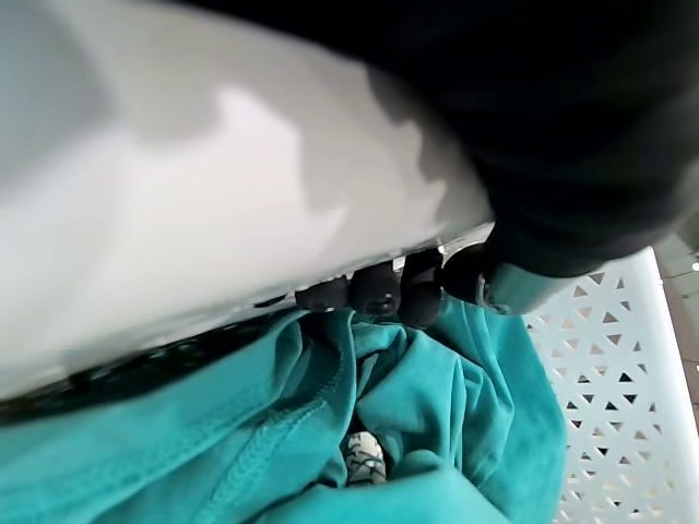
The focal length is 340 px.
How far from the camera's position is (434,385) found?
0.138 metres

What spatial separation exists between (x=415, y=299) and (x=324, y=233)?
48 millimetres

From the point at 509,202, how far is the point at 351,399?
3.04 inches

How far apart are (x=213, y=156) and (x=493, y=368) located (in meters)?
0.165

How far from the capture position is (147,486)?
7.5 centimetres

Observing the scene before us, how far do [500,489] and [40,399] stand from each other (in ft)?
0.579

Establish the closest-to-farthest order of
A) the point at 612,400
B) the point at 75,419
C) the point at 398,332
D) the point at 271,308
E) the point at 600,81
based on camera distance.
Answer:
the point at 600,81
the point at 75,419
the point at 271,308
the point at 398,332
the point at 612,400

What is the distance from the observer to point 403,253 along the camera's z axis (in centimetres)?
8.5

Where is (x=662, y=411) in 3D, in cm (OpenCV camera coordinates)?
(15.2, 6.5, 17.0)

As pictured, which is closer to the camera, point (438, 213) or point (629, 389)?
point (438, 213)

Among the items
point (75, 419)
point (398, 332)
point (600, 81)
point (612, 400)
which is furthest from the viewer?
point (612, 400)

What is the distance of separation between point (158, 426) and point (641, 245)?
111 millimetres

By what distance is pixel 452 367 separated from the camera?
0.489 feet

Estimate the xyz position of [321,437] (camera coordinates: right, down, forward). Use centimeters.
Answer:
(-1.1, 4.8, 10.4)

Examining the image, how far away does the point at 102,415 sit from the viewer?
72 mm

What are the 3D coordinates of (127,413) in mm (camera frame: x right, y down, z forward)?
(-50, 29, 75)

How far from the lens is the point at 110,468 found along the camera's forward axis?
0.227 feet

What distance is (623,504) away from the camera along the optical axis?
0.191 meters

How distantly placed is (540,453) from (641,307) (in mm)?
88

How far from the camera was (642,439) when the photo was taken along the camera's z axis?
179mm

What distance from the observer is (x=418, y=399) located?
0.134m

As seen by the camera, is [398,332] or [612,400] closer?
[398,332]

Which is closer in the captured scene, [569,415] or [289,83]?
[289,83]
